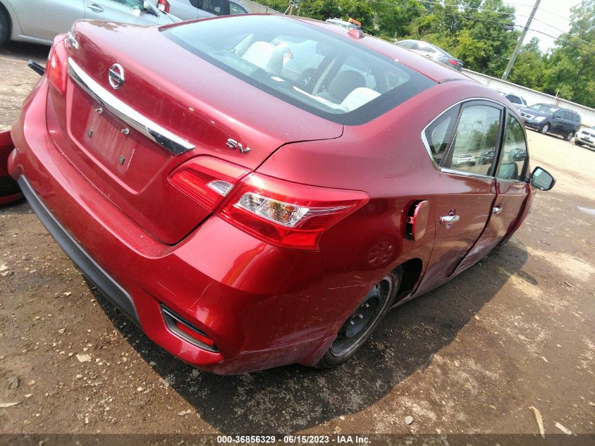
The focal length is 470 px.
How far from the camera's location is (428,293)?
3864mm

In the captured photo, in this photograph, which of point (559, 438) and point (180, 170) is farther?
point (559, 438)

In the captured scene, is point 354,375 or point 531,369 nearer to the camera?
point 354,375

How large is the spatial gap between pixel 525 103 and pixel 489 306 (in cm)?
2574

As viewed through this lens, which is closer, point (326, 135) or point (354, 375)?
point (326, 135)

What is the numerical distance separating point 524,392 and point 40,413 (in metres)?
2.74

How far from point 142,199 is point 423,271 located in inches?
63.4

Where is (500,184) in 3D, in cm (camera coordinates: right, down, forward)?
(143, -27, 329)

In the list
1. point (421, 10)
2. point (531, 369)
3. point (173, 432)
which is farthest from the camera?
point (421, 10)

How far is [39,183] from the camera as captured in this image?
85.9 inches

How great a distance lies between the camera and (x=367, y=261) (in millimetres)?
2024

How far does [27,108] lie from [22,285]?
37.2 inches

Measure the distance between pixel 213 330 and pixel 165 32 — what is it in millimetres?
1707

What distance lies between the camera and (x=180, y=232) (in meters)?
1.76

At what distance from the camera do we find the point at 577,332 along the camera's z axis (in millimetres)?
3986

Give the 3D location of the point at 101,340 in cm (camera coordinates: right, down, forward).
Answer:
(-98, 59, 234)

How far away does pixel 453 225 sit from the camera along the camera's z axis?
8.86ft

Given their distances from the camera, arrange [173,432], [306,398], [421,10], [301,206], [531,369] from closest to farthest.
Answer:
[301,206], [173,432], [306,398], [531,369], [421,10]

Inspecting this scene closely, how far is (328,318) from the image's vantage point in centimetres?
202

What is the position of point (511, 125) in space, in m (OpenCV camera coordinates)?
(1.57, -0.71, 3.43)

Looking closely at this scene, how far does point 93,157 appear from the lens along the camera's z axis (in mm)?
2048

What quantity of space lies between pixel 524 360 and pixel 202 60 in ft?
9.66

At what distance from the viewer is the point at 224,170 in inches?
65.5
